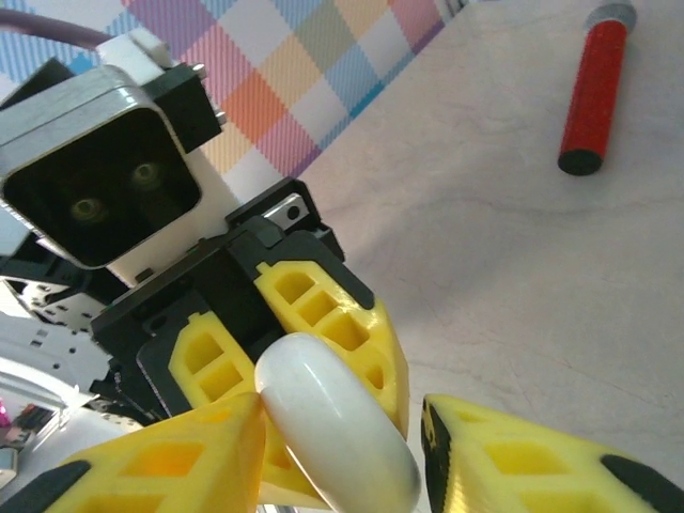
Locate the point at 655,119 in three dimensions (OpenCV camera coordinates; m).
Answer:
(0.307, -0.134, 0.401)

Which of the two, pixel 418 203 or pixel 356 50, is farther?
pixel 356 50

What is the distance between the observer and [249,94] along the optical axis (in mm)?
694

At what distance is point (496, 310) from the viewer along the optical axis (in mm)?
381

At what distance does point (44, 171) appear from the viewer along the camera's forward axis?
9.5 centimetres

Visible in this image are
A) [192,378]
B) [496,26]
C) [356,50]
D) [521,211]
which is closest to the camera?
[192,378]

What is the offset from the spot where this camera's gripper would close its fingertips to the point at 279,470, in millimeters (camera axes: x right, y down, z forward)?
(-16, 17, 10)

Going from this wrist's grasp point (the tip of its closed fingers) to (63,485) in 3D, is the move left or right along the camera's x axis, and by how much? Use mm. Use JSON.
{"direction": "left", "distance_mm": 40}

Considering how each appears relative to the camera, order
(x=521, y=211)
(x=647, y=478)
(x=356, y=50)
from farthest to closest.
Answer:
(x=356, y=50)
(x=521, y=211)
(x=647, y=478)

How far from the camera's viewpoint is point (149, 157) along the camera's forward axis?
4.36 inches

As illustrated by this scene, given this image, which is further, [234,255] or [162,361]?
[234,255]

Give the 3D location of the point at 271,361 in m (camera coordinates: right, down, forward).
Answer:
(-0.014, 0.023, 0.093)

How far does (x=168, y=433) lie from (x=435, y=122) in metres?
0.60

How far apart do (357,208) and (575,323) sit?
0.32 metres

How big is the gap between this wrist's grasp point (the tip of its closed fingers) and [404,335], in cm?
34.0

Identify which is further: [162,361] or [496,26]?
[496,26]

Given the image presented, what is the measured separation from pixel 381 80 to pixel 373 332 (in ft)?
2.54

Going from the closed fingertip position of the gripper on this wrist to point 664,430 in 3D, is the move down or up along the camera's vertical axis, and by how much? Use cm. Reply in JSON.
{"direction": "down", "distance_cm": 7.6}

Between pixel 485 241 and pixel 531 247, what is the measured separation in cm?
4.7

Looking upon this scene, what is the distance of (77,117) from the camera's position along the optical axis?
3.85 inches

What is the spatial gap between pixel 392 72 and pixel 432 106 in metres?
0.22

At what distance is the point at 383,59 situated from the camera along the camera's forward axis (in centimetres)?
78.6

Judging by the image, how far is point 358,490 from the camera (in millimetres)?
82

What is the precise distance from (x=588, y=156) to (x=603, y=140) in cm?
2.1

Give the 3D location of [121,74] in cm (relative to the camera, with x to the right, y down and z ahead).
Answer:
(-5.6, -4.8, 10.8)

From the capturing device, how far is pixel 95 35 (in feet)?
0.46

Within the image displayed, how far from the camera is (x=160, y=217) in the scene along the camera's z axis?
12.6 centimetres
